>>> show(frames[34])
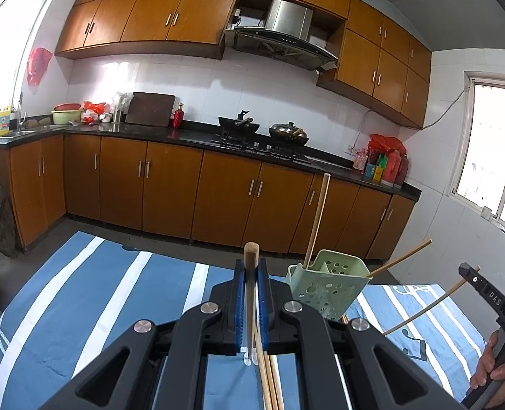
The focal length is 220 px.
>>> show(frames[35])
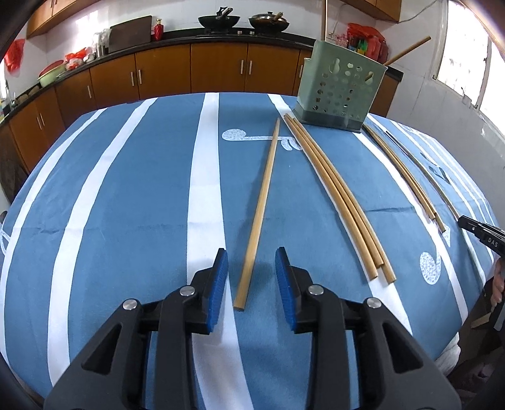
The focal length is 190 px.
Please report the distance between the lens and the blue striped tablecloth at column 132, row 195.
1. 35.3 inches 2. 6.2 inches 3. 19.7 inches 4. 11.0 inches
2.

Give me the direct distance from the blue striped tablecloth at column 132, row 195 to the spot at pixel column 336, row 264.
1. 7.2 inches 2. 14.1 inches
1.

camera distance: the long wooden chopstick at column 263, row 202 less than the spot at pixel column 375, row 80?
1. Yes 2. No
1.

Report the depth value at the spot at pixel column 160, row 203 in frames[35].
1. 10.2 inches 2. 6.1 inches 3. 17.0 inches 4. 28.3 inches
2.

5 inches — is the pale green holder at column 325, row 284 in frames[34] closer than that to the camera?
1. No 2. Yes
1.

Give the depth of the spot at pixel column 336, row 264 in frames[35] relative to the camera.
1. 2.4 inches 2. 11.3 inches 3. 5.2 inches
3.

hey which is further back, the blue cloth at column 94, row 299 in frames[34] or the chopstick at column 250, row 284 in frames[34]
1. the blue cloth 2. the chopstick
1.

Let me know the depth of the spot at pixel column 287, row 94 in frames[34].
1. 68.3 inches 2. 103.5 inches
1.

